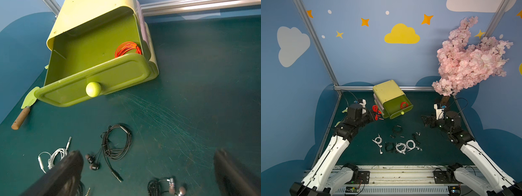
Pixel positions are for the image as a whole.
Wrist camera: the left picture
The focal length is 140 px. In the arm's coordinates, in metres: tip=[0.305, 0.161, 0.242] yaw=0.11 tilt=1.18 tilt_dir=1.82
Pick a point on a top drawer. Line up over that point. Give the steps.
Top drawer: at (128, 72)
Going straight down, the gripper lands at: (185, 191)
Gap right in the image: about -0.047 m
Gap up in the image: about 0.137 m
Image right, in the arm's axes = (cos(yaw), sin(yaw)) = (cos(0.11), sin(0.11)) = (0.994, 0.110)
Image up, in the arm's axes = (-sin(yaw), cos(yaw)) = (-0.110, 0.994)
Move = gap right * image right + gap up * image up = -0.047 * (0.994, 0.110) + 0.137 * (-0.110, 0.994) = (-0.062, 0.131) m
Goal = tip + move = (0.305, 0.161) + (-0.062, 0.131) = (0.243, 0.292) m
Distance to move = sqrt((-0.062)^2 + 0.131^2) = 0.145 m
Lined up before the move (within 0.02 m)? 0.145 >= 0.02, so no
